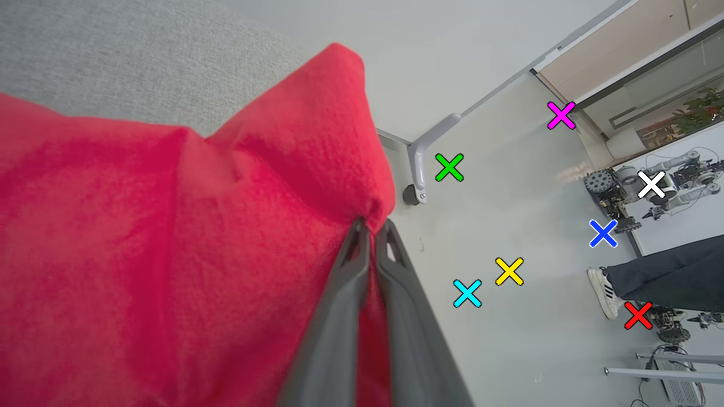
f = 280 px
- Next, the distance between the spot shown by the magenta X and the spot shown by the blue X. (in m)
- 1.43 meters
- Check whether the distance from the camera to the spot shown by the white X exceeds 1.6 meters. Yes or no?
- yes
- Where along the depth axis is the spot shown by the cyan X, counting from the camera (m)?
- 0.97 meters
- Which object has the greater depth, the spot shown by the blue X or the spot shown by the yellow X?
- the spot shown by the blue X
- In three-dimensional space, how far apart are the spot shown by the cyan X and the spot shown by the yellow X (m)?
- 0.33 meters
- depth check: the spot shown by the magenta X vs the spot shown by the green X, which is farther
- the spot shown by the magenta X
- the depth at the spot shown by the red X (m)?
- 1.99 meters
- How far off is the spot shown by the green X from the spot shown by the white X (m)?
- 2.37 meters
